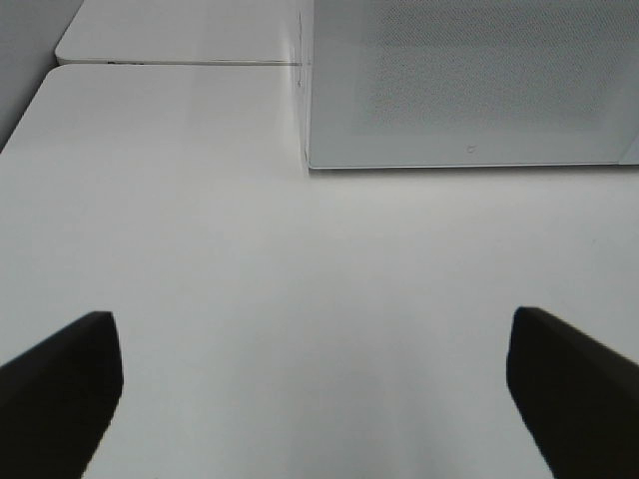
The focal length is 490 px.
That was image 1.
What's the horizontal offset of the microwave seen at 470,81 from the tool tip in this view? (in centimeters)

Right by 14.0 centimeters.

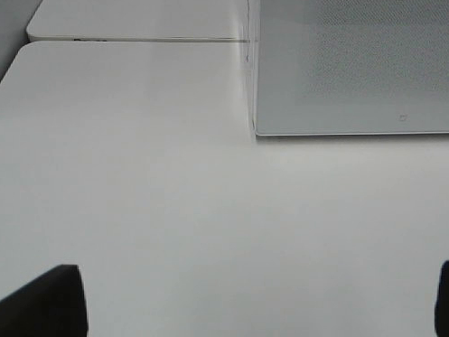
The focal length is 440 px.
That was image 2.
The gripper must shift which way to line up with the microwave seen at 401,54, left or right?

Right.

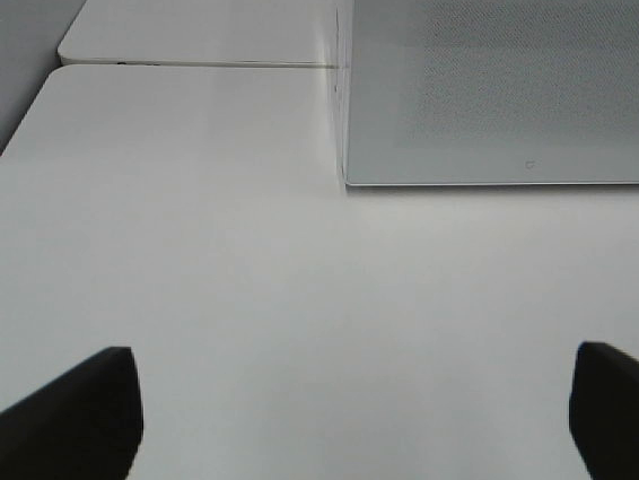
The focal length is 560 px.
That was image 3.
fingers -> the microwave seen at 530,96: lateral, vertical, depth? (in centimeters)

Right by 13.5 centimeters, then up by 2.4 centimeters, then forward by 33.3 centimeters.

